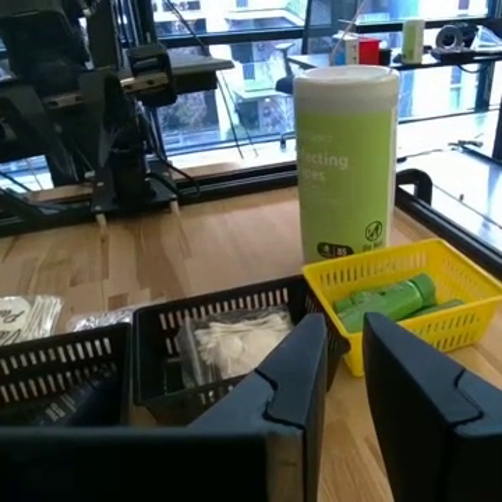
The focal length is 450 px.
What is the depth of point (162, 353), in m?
0.393
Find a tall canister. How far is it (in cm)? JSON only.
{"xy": [346, 95], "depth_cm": 41.2}
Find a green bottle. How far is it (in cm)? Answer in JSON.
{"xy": [405, 297], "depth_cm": 39.4}
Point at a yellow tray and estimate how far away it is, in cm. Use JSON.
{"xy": [452, 328], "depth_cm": 37.9}
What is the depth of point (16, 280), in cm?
53.3
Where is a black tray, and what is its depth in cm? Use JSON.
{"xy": [176, 403], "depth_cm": 30.4}
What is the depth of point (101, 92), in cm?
36.1
